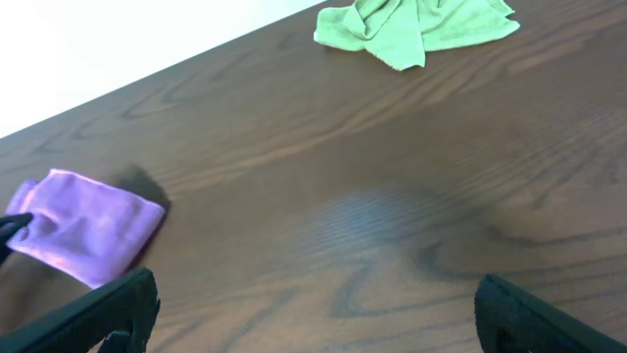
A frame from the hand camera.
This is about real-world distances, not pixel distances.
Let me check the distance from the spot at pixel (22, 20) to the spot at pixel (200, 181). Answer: about 479 millimetres
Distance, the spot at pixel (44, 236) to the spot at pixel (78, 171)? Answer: about 224 millimetres
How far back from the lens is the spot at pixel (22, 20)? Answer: about 594 millimetres
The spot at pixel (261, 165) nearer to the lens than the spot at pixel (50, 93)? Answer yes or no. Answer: yes
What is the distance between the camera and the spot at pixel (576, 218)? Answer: about 313 millimetres
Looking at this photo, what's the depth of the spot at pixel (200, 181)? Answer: about 480 millimetres
